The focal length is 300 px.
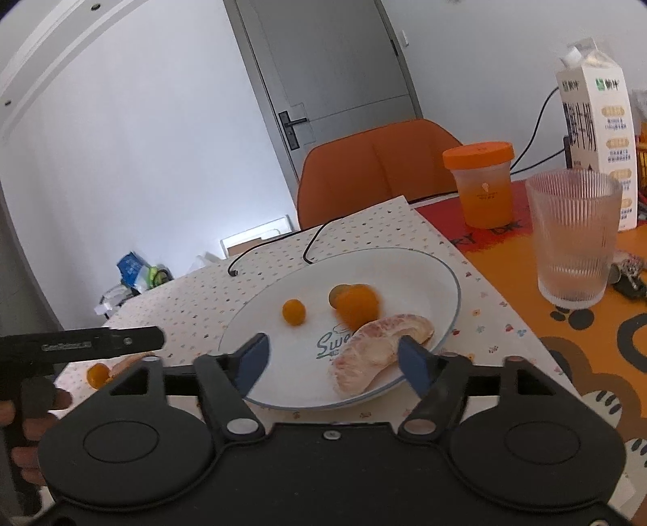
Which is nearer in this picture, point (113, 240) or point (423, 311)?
point (423, 311)

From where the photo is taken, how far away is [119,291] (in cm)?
174.3

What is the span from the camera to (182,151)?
1.59 metres

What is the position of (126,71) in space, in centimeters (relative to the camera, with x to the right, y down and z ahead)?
(-136.9, -130.3, 132.4)

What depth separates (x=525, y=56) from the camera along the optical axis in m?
0.55

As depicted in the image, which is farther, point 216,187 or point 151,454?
point 216,187

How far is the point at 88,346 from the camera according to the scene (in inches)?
5.72

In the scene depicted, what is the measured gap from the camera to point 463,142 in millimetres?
1218

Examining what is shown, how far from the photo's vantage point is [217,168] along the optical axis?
165.1cm

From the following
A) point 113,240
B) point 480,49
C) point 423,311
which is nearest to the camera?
point 423,311

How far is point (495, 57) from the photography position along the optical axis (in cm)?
68.7

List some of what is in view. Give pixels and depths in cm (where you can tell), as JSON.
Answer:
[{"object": "greenish fruit", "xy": [333, 297]}, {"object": "orange-lidded cup", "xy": [481, 182], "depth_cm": 33.9}, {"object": "ribbed glass", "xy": [574, 238]}, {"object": "small orange fruit", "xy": [294, 312], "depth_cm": 28.5}, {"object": "milk carton", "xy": [594, 121]}, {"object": "white plate", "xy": [404, 263], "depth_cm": 28.6}]

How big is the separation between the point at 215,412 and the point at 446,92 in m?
1.48

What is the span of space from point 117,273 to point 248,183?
4.188ft

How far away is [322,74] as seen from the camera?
4.768 ft

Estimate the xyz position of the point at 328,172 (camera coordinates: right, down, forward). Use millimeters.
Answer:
(-11, -240, 737)

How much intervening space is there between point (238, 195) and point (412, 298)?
5.463 ft

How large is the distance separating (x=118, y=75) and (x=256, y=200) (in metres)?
1.39
